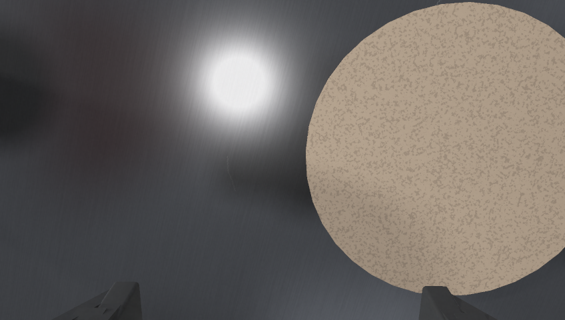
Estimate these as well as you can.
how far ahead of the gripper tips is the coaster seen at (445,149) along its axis 54 mm
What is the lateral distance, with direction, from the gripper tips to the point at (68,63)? 71 mm left
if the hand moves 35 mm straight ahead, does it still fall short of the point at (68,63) yes
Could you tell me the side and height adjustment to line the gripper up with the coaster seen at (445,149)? 52 mm right, then 19 mm up
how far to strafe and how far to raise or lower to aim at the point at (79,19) 66 mm left, then 59 mm up
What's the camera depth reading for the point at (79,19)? 140 mm
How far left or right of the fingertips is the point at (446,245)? 54 mm right
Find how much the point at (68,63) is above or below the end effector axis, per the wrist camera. 45 mm up
